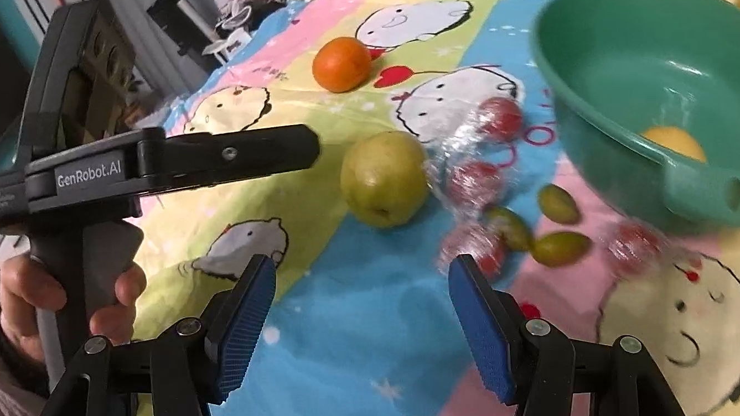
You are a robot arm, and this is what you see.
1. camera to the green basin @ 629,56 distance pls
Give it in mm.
~208 mm
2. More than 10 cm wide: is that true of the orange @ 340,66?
nope
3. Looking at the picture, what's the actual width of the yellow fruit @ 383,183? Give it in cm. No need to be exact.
~5 cm
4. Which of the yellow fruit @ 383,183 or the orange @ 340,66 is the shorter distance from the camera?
the yellow fruit
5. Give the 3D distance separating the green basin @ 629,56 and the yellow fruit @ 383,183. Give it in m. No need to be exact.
~0.24 m
